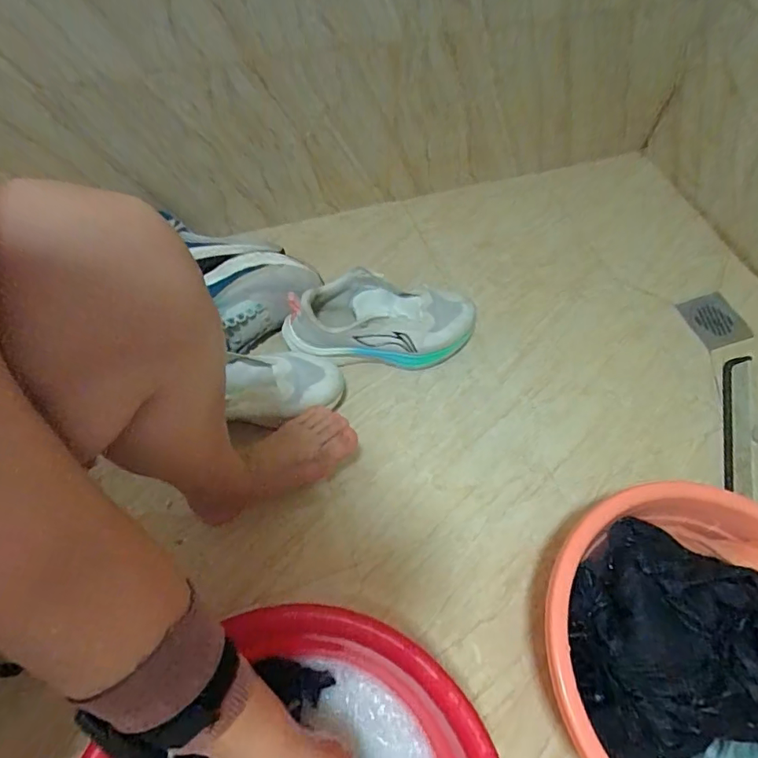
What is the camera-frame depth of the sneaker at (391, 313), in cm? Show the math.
Opposite edges: (291, 312), (470, 336)
True span across the line of sight: about 26.4 cm
Apparent span = sqrt((470 - 291)^2 + (336 - 312)^2) = 181 px
Focal length: about 490 px
Depth = focal length * true span / apparent span = 490 * 26.4 / 181 = 71.5 cm
